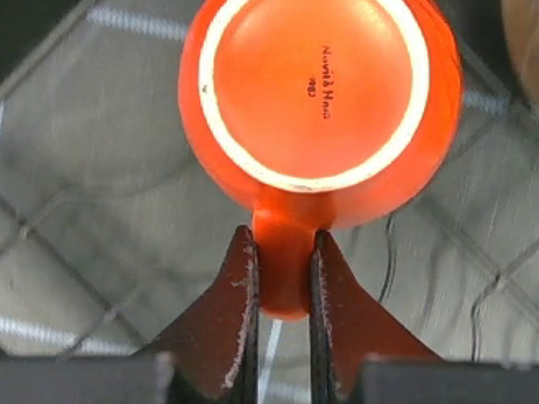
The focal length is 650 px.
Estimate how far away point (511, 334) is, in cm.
20.9
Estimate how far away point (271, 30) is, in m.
0.10
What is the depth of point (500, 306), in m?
0.21
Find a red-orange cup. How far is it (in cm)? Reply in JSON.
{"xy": [322, 79], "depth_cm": 10.3}
